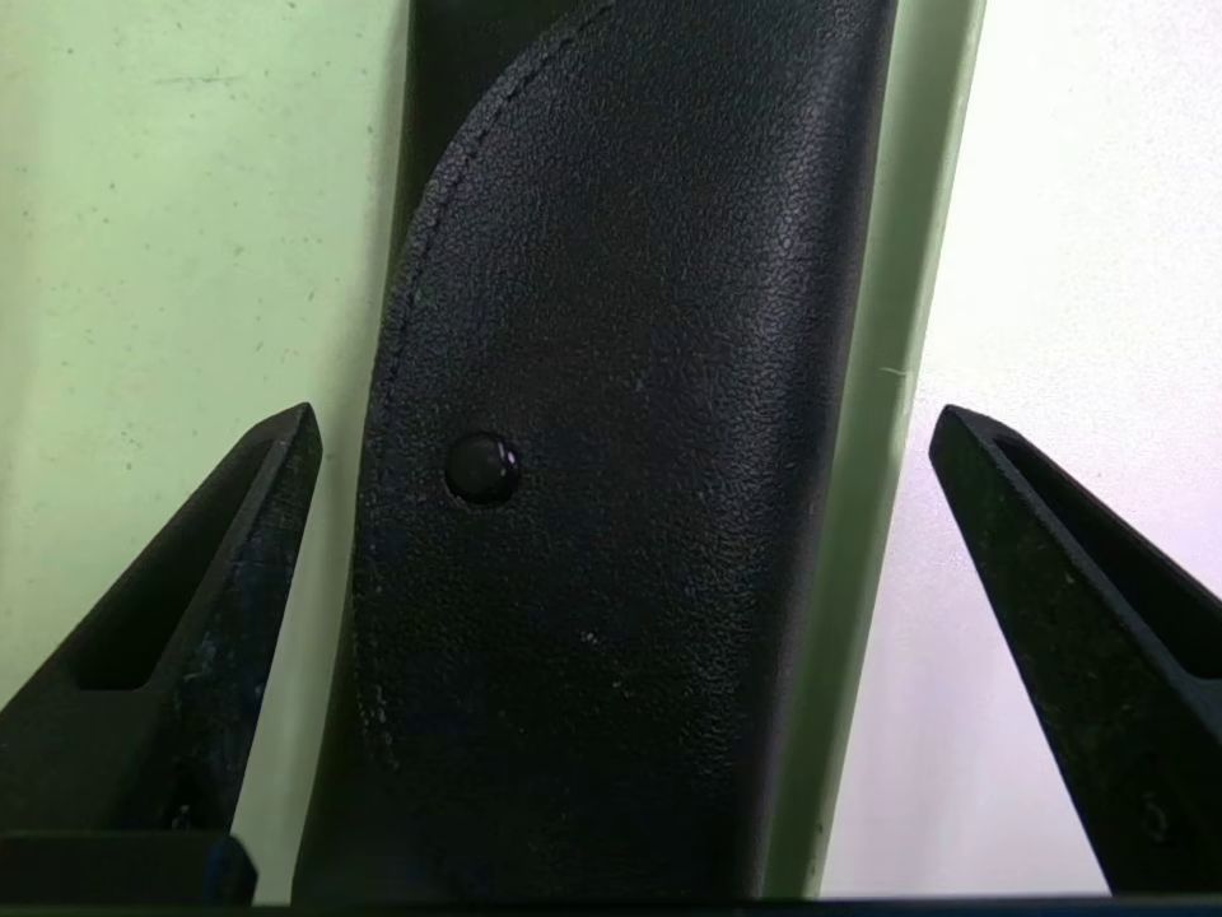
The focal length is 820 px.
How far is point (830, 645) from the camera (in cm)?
14.0
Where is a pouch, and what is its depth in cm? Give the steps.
Pixel: (595, 510)
Edge pixels: (367, 420), (825, 483)
Span in pixels = √((825 − 367)² + (483 − 420)²) = 462 px
Real span ≈ 6.3 cm
Distance from the camera = focal length × real span ÷ span in pixels = 820 × 6.3 ÷ 462 = 11.2 cm
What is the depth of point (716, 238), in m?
0.104
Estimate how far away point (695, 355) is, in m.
0.105
